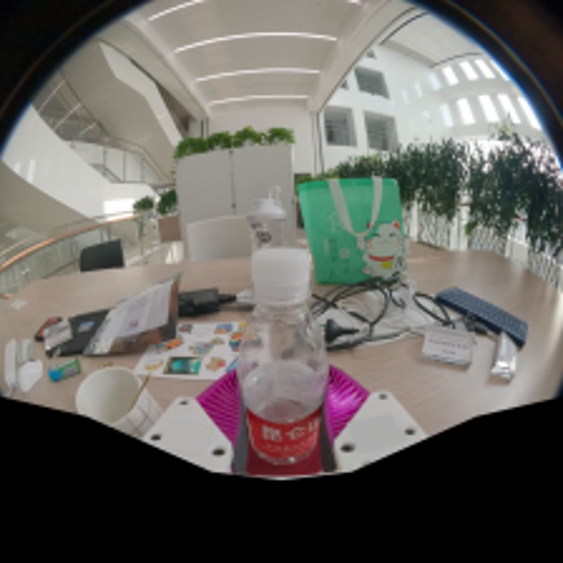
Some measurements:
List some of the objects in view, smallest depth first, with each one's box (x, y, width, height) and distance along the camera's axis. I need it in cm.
white card: [422, 327, 51, 37], 24.4 cm
sticker sheet: [136, 322, 110, 58], 30.6 cm
black power adapter: [178, 289, 58, 28], 41.5 cm
white bottle: [246, 186, 41, 65], 43.9 cm
green tote bag: [299, 176, 108, 108], 46.6 cm
green plant: [173, 138, 36, 23], 233.2 cm
green plant: [206, 131, 28, 17], 239.1 cm
green plant: [231, 126, 33, 22], 239.7 cm
green plant: [266, 128, 31, 15], 241.0 cm
green plant: [133, 196, 20, 18], 252.7 cm
green plant: [156, 189, 22, 27], 262.6 cm

